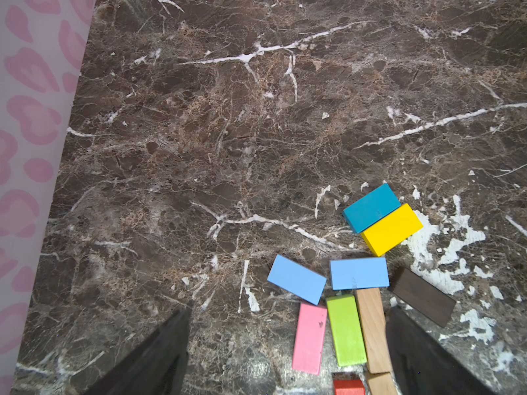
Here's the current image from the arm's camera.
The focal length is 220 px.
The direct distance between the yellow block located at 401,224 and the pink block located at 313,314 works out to 134 mm.
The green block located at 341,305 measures 30 mm across.
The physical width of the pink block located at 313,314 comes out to 29 mm.
